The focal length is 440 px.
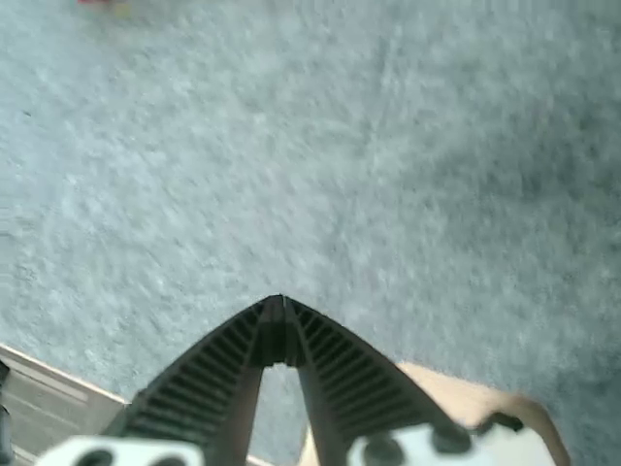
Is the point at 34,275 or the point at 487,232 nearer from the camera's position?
the point at 487,232

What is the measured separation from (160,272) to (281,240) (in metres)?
0.084

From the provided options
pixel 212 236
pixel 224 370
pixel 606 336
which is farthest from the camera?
pixel 212 236

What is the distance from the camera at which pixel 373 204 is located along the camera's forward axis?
9.51 inches

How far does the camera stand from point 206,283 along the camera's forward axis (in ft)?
0.891

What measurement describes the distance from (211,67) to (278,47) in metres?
0.042

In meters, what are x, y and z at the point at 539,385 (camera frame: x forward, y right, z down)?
(0.228, 0.120, 0.079)

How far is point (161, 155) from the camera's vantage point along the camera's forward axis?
10.62 inches

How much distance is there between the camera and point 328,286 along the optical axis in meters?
0.253

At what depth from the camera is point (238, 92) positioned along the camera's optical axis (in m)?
0.253

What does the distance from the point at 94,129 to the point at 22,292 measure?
126mm

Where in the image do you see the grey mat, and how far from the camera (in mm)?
(388, 146), 236 mm

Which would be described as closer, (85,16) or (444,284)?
(444,284)

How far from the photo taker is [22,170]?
295mm

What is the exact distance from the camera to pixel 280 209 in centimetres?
25.5

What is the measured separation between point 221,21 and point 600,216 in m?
0.226

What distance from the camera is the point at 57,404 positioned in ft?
3.835

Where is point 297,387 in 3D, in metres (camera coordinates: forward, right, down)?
(0.263, -0.007, 0.093)
